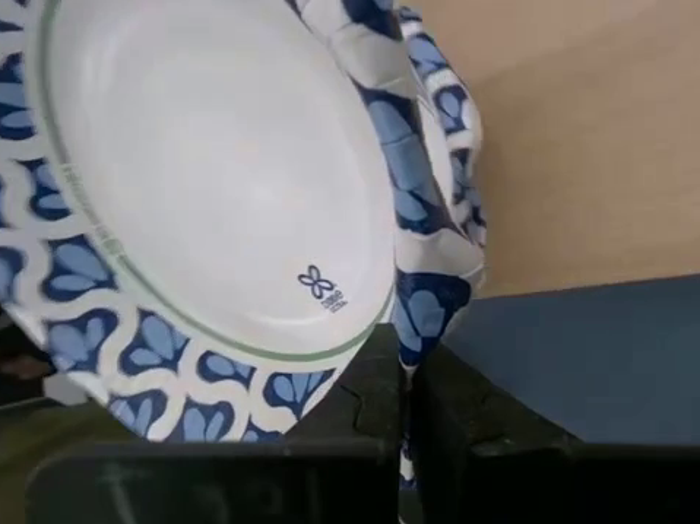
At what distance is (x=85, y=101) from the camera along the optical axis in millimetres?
155

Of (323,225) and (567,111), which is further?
(567,111)

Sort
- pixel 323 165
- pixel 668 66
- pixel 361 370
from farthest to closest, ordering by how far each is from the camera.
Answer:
pixel 668 66, pixel 323 165, pixel 361 370

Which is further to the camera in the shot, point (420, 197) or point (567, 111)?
point (567, 111)

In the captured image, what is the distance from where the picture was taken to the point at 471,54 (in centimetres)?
23.9

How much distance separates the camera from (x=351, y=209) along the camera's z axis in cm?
13.5

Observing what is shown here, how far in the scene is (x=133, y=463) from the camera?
0.034 m

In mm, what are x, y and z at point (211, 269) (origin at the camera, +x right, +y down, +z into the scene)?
(-47, 3, 163)

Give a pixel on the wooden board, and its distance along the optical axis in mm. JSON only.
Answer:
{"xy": [615, 132], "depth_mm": 195}

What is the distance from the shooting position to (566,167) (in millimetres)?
211

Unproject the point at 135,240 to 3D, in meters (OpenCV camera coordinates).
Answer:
(-0.074, -0.008, 0.164)

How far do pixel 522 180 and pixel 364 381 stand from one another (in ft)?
0.589

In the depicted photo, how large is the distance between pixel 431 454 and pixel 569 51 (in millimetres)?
198

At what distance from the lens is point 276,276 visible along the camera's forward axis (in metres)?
0.155

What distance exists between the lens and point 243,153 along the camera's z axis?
0.486ft

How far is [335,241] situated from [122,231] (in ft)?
0.255

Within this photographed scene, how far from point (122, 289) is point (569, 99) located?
198 mm

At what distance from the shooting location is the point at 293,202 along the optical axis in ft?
0.479
